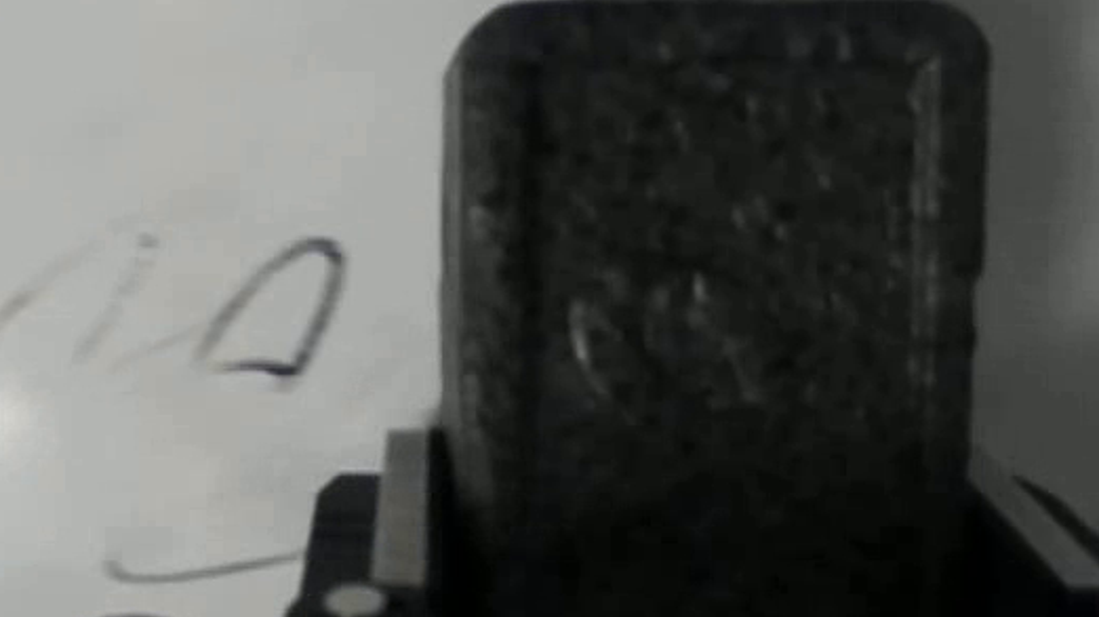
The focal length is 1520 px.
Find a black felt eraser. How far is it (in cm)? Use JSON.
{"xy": [712, 148], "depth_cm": 14.2}
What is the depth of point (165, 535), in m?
0.177
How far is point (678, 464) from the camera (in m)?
0.143
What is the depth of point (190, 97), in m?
0.173
